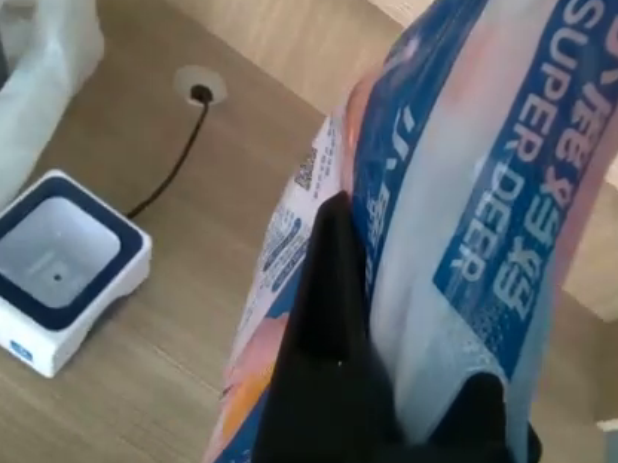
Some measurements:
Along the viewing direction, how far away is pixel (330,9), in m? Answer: About 0.49m from the camera.
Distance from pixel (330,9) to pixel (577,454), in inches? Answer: Somewhere around 21in.
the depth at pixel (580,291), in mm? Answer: It's 583mm away.
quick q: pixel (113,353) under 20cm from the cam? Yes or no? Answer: No.
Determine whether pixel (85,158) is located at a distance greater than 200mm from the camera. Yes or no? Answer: Yes.
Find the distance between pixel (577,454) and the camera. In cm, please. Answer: 51cm.
